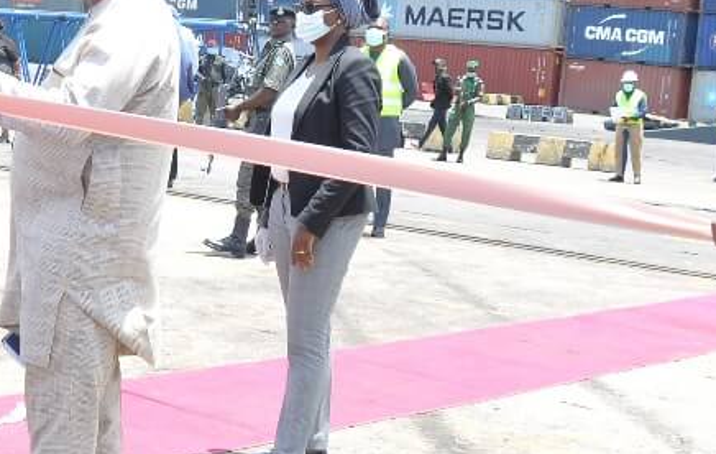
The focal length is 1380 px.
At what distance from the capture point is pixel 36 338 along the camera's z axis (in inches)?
135

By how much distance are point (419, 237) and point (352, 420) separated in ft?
20.7

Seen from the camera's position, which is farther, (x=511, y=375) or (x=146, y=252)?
(x=511, y=375)

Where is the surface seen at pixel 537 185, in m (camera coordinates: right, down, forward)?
(0.37, -0.09, 2.92)

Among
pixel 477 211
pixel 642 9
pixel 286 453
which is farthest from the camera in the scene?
pixel 642 9

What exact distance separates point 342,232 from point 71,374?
1670mm

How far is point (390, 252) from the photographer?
11.0 m

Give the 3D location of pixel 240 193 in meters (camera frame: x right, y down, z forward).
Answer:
(-0.85, -0.24, 10.01)

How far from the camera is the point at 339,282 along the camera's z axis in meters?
4.99

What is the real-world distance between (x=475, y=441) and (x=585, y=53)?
1511 inches

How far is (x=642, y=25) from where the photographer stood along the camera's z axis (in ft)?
140

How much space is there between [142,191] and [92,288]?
273mm

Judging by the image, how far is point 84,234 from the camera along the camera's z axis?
3.39 meters

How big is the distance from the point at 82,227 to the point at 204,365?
328 centimetres

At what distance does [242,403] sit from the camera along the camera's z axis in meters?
6.00

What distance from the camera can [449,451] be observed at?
5.58 meters

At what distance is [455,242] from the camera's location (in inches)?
475

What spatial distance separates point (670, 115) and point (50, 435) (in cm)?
4064

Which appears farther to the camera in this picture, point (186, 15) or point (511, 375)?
point (186, 15)

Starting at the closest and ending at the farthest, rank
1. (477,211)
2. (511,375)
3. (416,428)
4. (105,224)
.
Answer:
(105,224) < (416,428) < (511,375) < (477,211)

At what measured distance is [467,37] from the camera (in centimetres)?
4440

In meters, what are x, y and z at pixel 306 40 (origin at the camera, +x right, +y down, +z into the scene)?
(-0.19, -0.68, 5.00)
